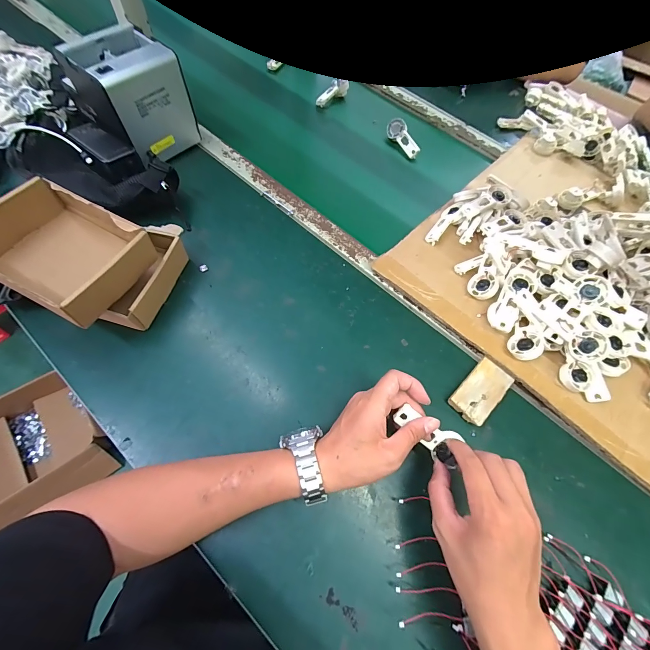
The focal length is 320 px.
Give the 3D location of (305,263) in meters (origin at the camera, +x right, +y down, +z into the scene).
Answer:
(-0.030, -0.098, 0.506)

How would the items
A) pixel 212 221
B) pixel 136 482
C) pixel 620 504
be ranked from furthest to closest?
pixel 212 221 → pixel 620 504 → pixel 136 482

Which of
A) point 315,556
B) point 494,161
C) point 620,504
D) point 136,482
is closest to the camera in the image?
point 136,482

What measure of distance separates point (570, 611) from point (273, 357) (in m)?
0.420

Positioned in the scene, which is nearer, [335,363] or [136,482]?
[136,482]

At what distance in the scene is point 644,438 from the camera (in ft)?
1.355

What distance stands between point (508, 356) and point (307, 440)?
29.6 cm

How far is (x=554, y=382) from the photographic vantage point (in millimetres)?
422

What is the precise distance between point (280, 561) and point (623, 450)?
1.413ft

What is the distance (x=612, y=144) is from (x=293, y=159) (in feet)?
2.087

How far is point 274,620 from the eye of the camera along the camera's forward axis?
0.319 m

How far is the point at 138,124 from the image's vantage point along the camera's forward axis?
51.1cm

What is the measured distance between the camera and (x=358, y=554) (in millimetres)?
349

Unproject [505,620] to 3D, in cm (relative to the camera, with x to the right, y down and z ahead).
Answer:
(13.9, 22.7, 24.5)

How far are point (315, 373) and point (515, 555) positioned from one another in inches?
10.63

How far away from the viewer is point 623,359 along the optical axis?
417mm

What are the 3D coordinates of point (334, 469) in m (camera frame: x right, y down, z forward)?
(0.010, 0.140, 0.310)

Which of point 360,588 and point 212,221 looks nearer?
point 360,588

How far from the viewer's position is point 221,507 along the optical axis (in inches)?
12.17

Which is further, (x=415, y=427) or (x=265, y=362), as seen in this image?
(x=265, y=362)

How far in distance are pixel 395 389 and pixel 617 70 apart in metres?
2.221

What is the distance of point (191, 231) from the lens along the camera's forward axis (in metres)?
0.519

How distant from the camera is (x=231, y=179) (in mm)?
583
